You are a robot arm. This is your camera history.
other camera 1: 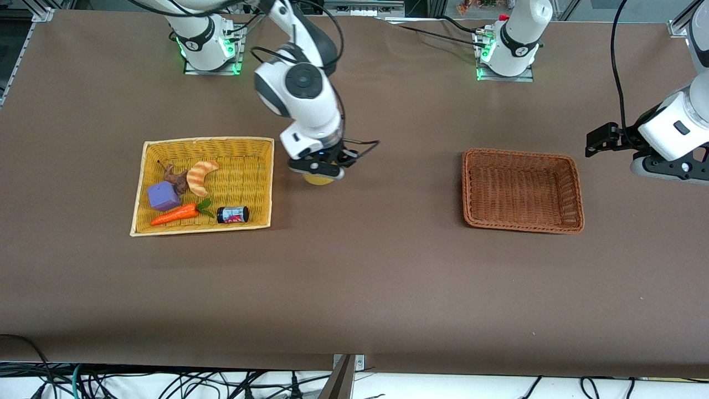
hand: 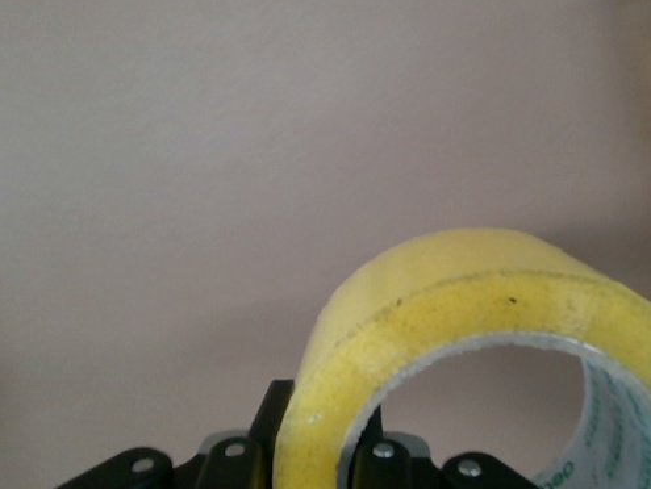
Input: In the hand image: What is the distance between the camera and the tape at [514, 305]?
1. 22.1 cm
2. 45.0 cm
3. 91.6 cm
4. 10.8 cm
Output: 4
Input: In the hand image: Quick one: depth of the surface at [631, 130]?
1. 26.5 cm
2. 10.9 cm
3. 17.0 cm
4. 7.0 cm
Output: 1
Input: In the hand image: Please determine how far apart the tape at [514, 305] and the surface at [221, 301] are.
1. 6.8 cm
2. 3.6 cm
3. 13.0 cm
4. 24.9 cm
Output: 4
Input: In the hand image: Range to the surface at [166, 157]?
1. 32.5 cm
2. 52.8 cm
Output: 1
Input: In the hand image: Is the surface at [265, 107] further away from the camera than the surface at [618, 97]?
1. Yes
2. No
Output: 1
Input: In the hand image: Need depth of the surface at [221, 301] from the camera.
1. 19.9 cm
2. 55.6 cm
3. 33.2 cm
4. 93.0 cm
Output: 3
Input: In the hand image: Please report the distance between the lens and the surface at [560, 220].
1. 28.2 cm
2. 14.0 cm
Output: 1
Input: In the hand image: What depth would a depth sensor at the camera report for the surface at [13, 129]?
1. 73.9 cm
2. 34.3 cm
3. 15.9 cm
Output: 2
